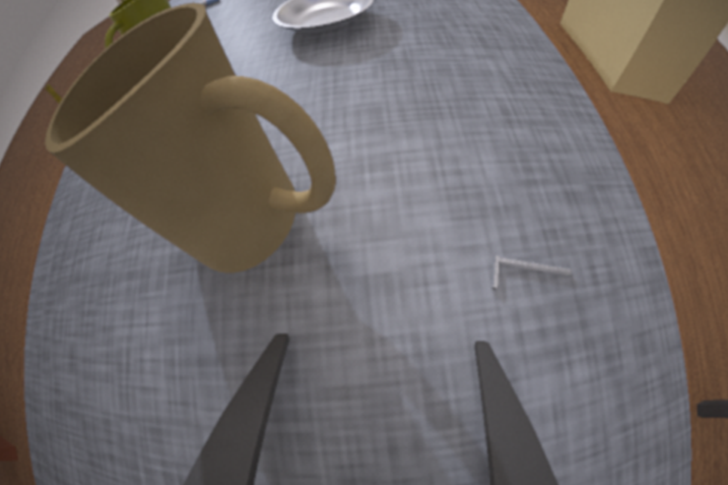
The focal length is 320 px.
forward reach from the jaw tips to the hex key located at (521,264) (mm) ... 35
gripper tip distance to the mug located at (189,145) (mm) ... 110
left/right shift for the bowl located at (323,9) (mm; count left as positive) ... 73
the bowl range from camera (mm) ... 237
